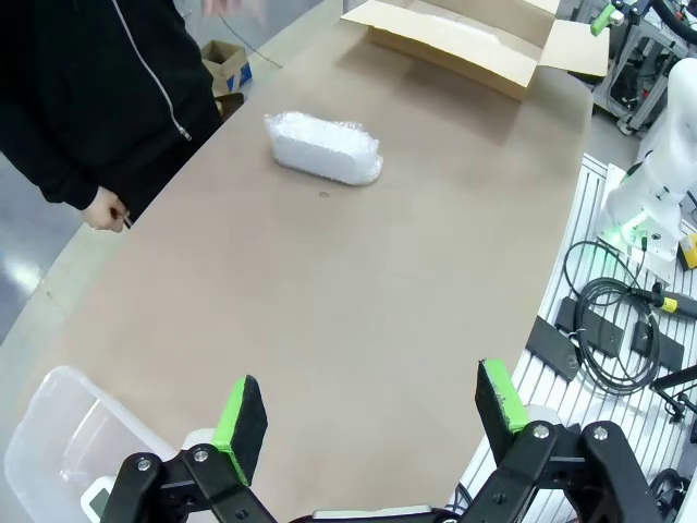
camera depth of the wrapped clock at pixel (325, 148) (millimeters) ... 528
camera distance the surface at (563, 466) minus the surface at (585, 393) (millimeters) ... -506
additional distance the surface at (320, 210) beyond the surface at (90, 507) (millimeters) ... 222
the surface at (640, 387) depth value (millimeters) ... 561
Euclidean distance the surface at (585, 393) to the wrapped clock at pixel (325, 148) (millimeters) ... 609
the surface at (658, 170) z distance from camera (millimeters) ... 565
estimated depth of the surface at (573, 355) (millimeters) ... 611
